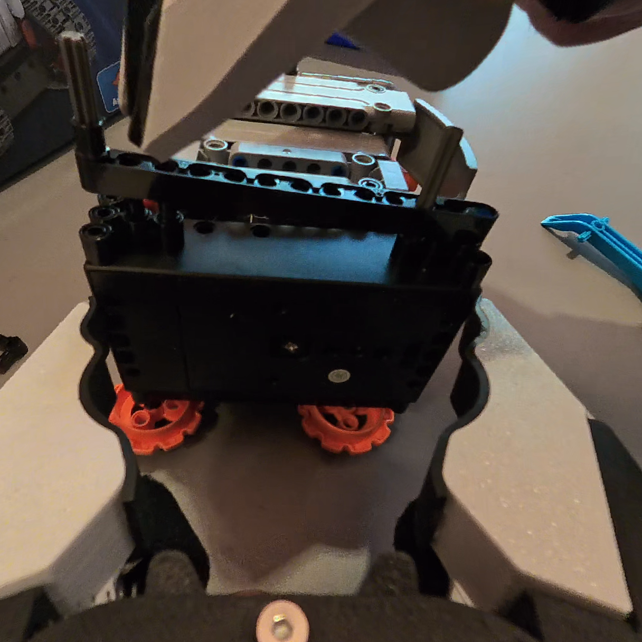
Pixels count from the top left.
Looking through the camera, the brick-built vehicle model at 283,310 is about 0.116 metres away.
By my estimate, the upright grey axle at 77,85 is 0.081 metres from the camera.
Along the optical axis, the surface at 522,81 is offset behind the black holed beam at 272,190 by 0.278 metres.
